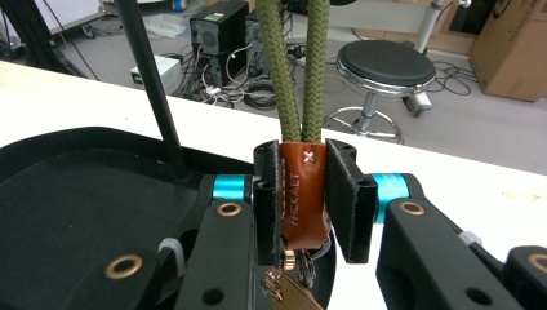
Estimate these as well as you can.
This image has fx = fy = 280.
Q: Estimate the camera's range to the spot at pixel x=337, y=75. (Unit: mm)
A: Approx. 1809 mm
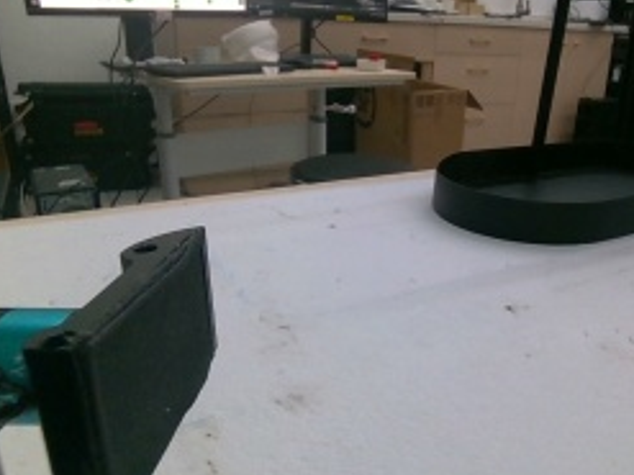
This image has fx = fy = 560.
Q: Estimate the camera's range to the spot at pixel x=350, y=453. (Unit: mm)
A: Approx. 192 mm
